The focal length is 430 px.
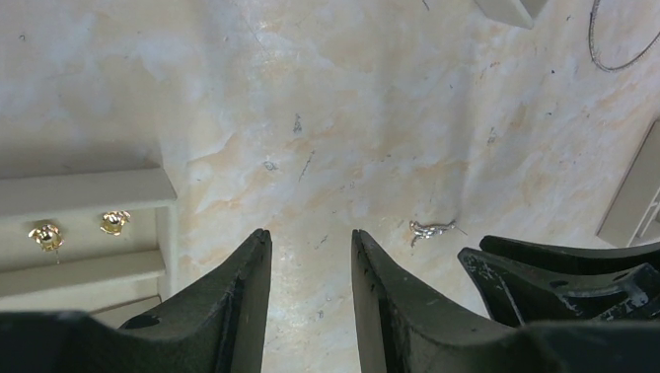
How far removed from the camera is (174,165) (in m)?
0.193

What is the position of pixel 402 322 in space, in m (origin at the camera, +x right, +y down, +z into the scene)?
(0.012, 0.022, 0.071)

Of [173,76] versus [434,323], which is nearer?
[434,323]

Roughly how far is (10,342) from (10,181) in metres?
0.161

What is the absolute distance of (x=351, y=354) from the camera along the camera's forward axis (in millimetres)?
342

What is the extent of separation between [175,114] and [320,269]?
14.0 cm

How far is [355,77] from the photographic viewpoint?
0.723 ft

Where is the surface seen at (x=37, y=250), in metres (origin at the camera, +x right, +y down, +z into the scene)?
(-0.124, 0.027, 0.174)

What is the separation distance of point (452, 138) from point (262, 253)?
196 mm

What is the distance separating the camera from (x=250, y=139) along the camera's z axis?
207 mm

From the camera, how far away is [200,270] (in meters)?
0.228

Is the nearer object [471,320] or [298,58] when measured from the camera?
[471,320]

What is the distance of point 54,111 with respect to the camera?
158 millimetres

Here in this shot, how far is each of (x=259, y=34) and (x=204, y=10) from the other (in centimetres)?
2.6

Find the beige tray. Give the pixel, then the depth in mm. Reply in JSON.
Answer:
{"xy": [34, 188], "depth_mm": 156}

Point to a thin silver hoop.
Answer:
(642,6)

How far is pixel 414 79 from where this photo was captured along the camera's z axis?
24.1cm

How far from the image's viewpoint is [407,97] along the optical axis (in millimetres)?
245

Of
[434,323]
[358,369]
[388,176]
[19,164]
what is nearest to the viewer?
[434,323]
